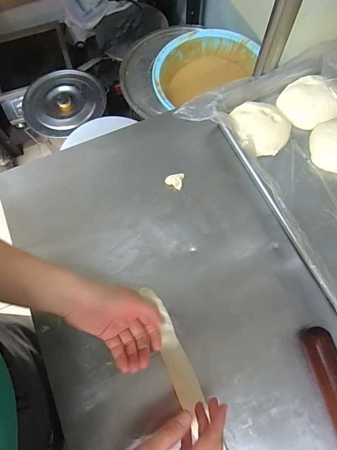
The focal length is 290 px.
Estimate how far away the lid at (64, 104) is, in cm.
114.0
